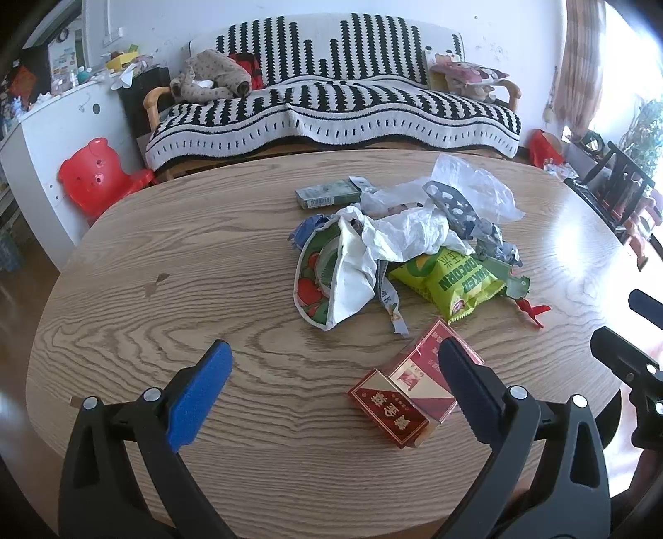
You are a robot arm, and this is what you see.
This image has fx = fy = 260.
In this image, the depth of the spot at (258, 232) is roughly 0.303 m.
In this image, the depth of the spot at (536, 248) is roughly 0.278 m.
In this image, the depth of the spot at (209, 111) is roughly 0.757 m.
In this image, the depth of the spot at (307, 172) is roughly 0.402 m.
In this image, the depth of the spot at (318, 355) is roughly 0.199 m.
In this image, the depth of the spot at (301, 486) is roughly 0.128 m.
